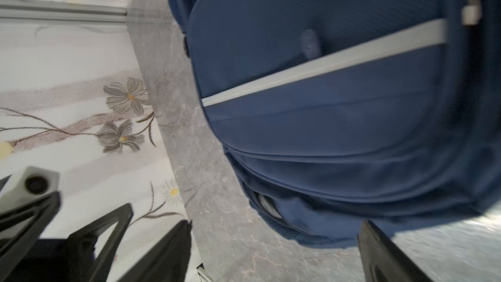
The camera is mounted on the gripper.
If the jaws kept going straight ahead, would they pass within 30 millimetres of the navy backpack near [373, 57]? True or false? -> False
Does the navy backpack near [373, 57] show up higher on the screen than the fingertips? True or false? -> True
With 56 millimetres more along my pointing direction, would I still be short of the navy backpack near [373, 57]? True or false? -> False
